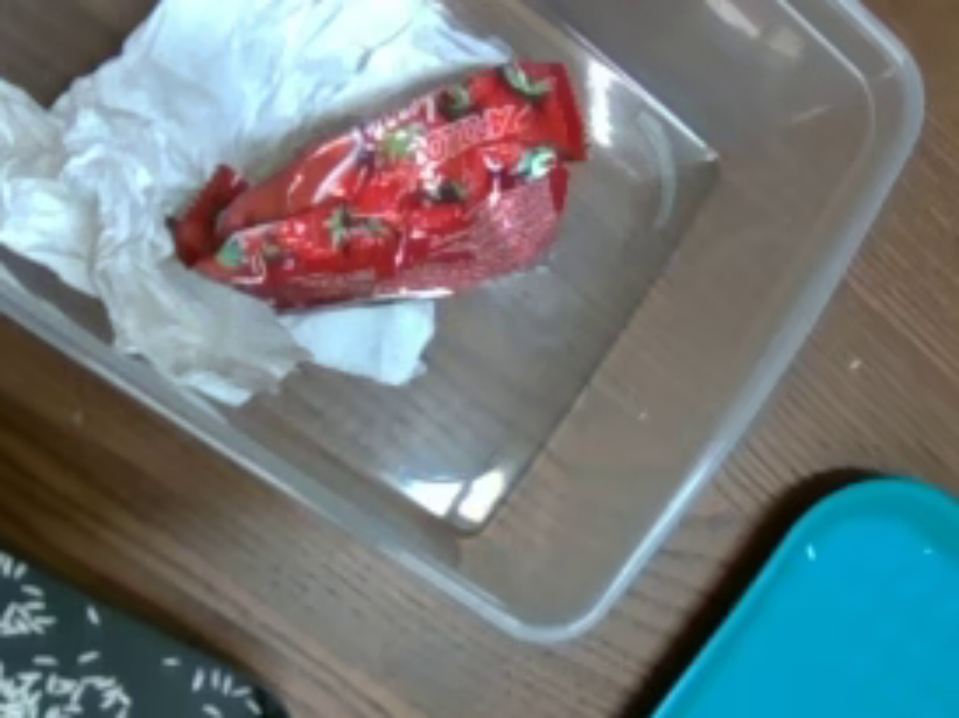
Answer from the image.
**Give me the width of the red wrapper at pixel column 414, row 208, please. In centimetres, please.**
4.8

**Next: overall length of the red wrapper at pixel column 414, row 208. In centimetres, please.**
11.7

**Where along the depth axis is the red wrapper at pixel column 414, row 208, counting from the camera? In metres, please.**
0.307

